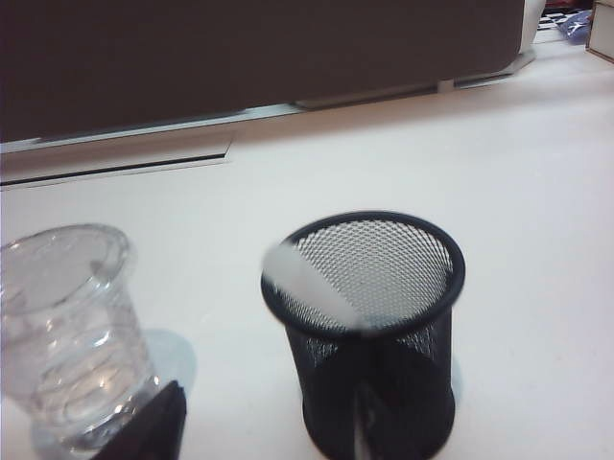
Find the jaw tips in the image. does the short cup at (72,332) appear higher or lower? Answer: higher
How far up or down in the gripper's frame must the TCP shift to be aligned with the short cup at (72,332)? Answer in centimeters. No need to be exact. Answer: down 6 centimeters
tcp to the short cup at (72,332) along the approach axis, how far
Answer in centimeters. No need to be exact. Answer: 8 centimeters
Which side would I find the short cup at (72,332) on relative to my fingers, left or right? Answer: left
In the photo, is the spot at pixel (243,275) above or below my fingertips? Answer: above
